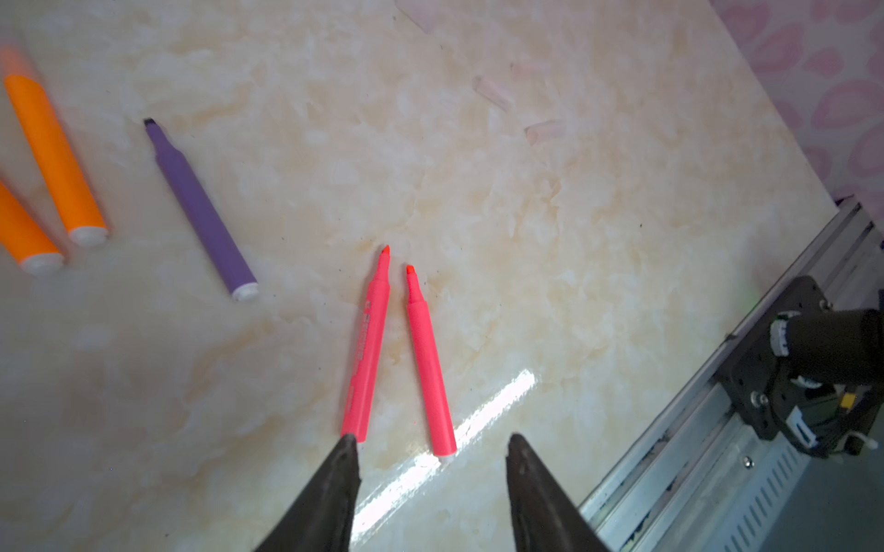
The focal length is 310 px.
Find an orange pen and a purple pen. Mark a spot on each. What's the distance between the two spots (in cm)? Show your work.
Orange pen: at (66, 194), depth ≈ 17.0 cm
Purple pen: at (241, 282), depth ≈ 18.4 cm
Gap in the image plane ≈ 10.0 cm
Depth gap = 18.4 - 17.0 = 1.4 cm
Straight-line distance = sqrt(gap in the image plane^2 + depth gap^2) = sqrt(10.0^2 + 1.4^2) = 10.1 cm
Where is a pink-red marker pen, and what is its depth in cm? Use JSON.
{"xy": [419, 311], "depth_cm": 21.3}
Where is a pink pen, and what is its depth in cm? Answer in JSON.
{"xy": [360, 393], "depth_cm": 18.9}
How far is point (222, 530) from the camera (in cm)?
16.7
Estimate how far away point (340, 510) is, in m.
0.078
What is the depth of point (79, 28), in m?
0.201
